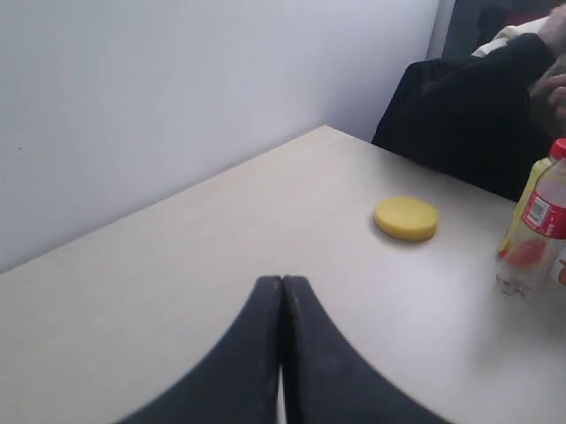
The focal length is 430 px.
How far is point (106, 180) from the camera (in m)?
0.648
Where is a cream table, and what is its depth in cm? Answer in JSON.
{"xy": [221, 238], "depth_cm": 67.2}
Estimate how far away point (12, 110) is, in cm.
51.5
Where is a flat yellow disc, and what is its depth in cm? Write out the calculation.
Pixel: (406, 219)
Edges: (373, 219), (438, 219)
Span in the image = 438 − 373 = 65 px
Real span ≈ 10.2 cm
Depth = focal length × real span / span in the image = 430 × 10.2 / 65 = 67.5 cm
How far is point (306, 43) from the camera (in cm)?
82.2
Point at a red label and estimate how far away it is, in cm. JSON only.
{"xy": [541, 231], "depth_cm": 52.1}
